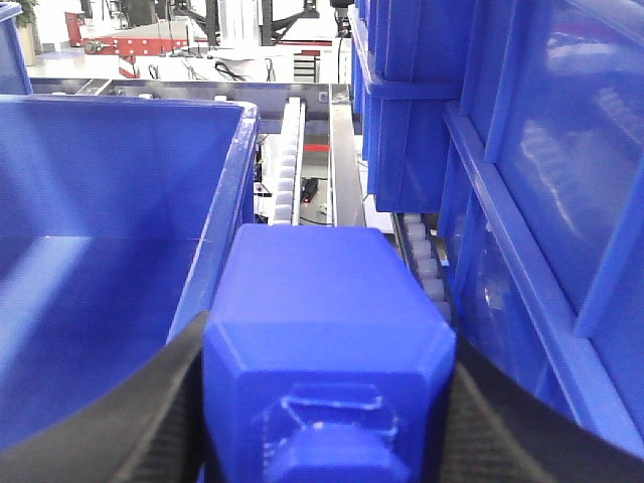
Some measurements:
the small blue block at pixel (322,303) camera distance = 3.9 in
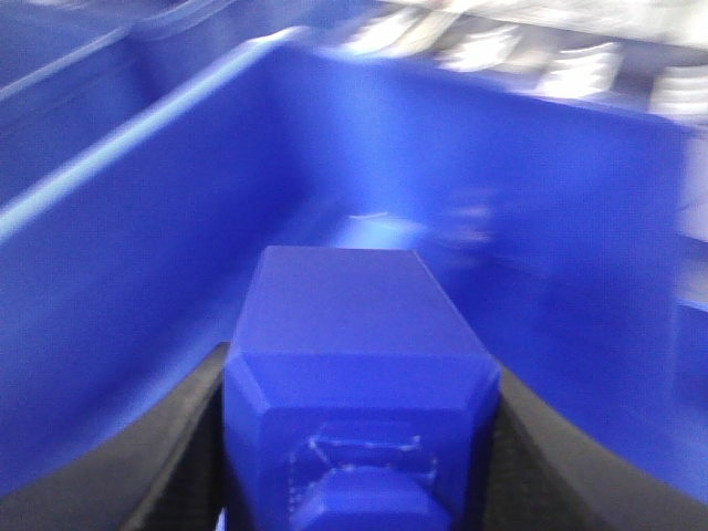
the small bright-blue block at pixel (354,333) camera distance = 4.0 in
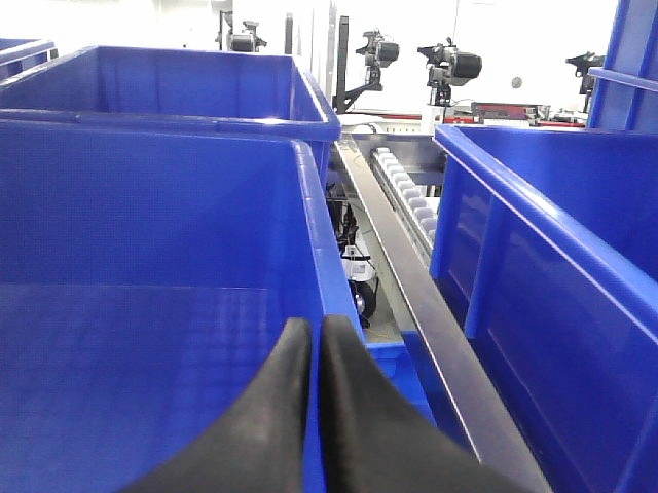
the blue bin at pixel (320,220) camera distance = 12.4 in
